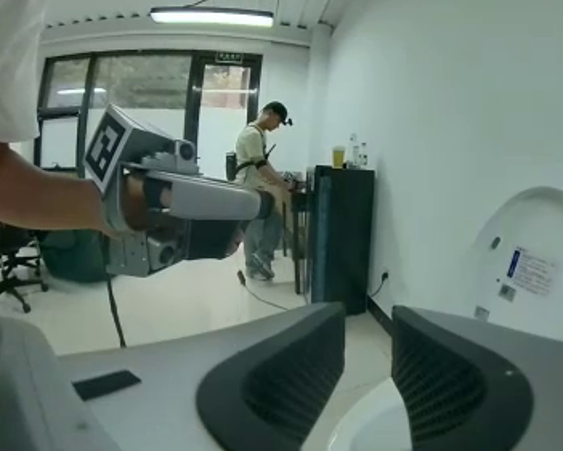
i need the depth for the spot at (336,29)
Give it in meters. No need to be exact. That's 2.28 m.
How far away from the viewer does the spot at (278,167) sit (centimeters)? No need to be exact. 313 cm or so.
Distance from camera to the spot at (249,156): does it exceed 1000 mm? Yes.
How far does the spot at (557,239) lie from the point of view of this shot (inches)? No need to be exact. The camera is 13 in from the spot at (557,239).
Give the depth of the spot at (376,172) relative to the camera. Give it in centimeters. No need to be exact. The spot at (376,172) sits about 147 cm away.
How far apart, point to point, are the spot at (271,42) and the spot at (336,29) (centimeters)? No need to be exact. approx 91 cm
